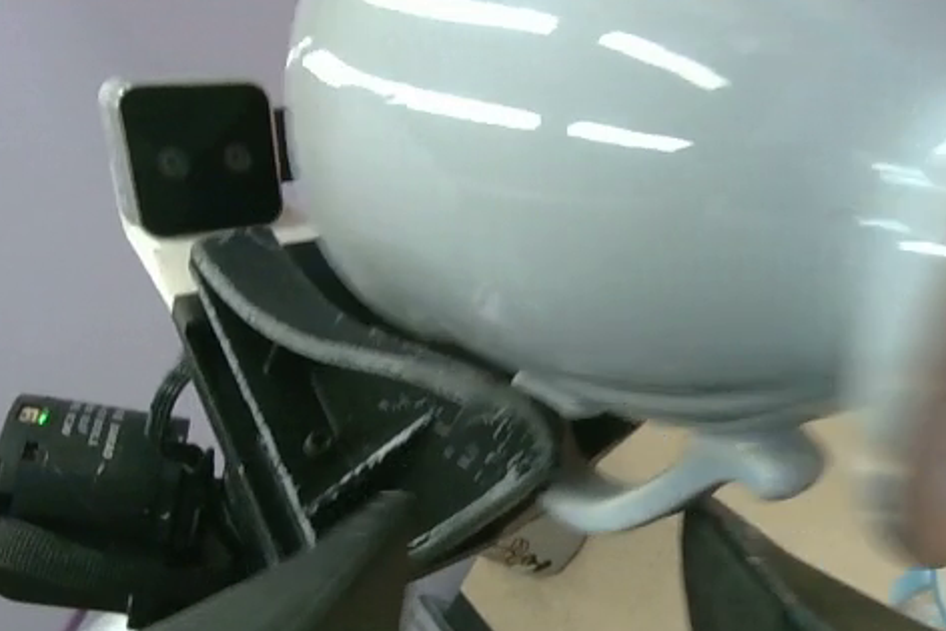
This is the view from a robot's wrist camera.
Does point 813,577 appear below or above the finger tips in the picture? In the picture, point 813,577 is below the finger tips.
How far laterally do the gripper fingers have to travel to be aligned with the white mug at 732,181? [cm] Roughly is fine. From here, 2 centimetres right.
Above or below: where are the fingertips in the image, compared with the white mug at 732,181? In the image, the fingertips are below the white mug at 732,181.
